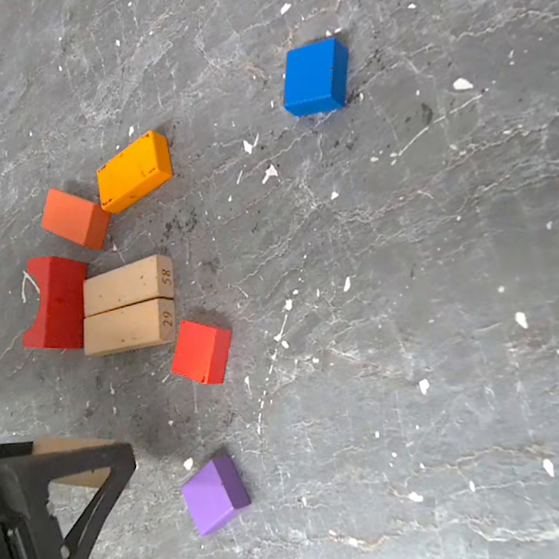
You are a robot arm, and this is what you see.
Input: To bring the red-orange cube at (74, 218) over to the blue cube at (315, 77), does the robot need to move it down or up in the image?
A) down
B) up
Output: B
Input: Would the gripper, opening to 63 mm, be wide enough for the blue cube at (315, 77)?
A) Yes
B) No
Output: A
Input: Horizontal position check: is the blue cube at (315, 77) right or left of the orange bar in the image?
A) right
B) left
Output: A
Input: Measured against the red-orange cube at (74, 218), does the blue cube at (315, 77) sit left or right in the frame?
A) left
B) right
Output: B
Input: Relative to the photo, should the orange bar be pushed down or up so it arrives at the blue cube at (315, 77)?
A) up
B) down
Output: A
